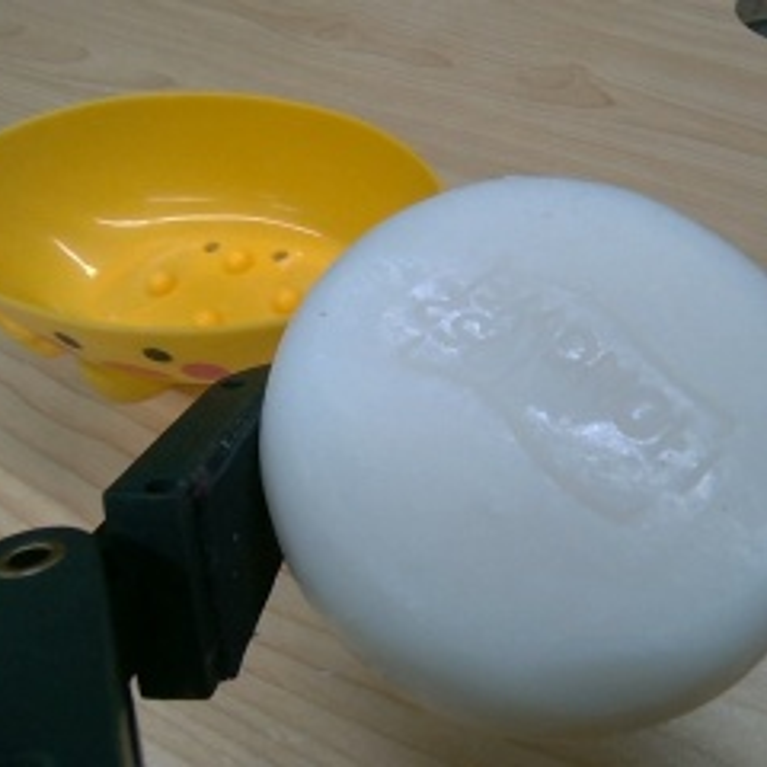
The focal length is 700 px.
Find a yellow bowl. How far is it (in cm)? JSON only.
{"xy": [139, 225], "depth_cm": 19.2}
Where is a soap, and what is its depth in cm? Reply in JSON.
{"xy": [554, 442], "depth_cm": 7.0}
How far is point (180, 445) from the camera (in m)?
0.074
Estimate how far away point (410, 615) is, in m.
0.066
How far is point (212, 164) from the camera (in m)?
0.190
